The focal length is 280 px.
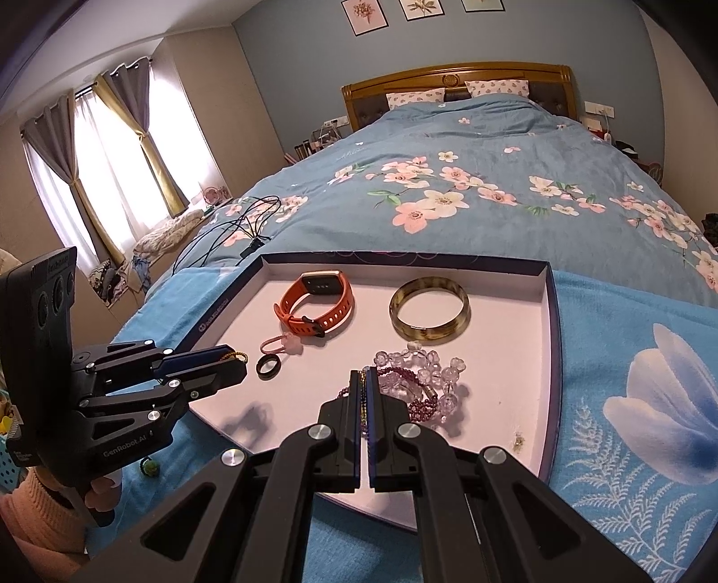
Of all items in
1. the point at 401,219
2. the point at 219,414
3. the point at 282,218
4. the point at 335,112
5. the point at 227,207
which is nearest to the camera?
the point at 219,414

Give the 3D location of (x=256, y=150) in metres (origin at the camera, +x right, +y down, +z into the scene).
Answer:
(-1.031, -1.590, 2.250)

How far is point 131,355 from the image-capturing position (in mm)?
145

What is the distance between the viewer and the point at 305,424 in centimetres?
17.1

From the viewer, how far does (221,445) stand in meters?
0.172

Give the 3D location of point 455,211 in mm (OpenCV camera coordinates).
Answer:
(163, -170, 430)

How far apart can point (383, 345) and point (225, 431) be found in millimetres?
141

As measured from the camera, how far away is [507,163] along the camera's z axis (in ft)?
2.118

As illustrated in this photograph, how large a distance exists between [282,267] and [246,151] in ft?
8.436

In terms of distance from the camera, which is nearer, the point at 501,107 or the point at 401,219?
the point at 401,219

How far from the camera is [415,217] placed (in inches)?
17.36

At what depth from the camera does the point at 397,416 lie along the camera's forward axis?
90mm

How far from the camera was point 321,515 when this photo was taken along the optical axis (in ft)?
0.404

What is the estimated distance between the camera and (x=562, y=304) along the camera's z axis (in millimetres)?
169

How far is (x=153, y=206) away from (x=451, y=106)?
2513mm

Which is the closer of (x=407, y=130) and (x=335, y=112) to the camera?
(x=407, y=130)

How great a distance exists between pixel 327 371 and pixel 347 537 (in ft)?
0.385
